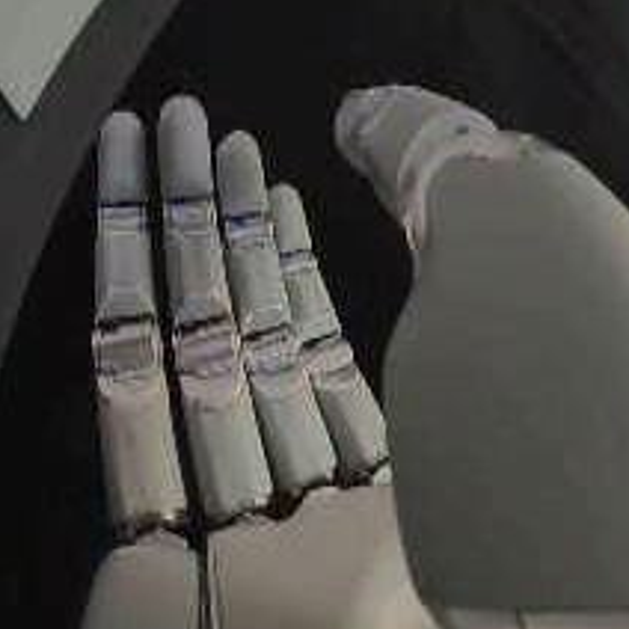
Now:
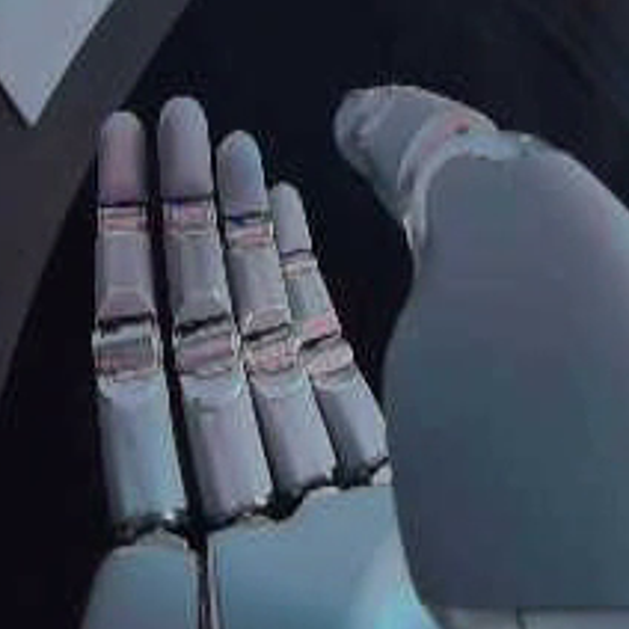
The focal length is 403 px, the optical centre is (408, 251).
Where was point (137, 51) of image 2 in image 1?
[132, 48]
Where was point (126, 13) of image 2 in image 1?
[119, 9]
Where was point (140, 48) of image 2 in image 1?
[135, 45]
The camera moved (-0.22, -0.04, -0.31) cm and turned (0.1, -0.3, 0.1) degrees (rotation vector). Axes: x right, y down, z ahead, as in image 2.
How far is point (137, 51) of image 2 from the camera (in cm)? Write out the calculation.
Match in image 1: (132, 48)
Lens distortion: too large to triangulate
Depth by eye ~ 27.2 cm
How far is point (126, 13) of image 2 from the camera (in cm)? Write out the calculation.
Match in image 1: (119, 9)
Lens distortion: too large to triangulate
Depth by eye ~ 23.0 cm
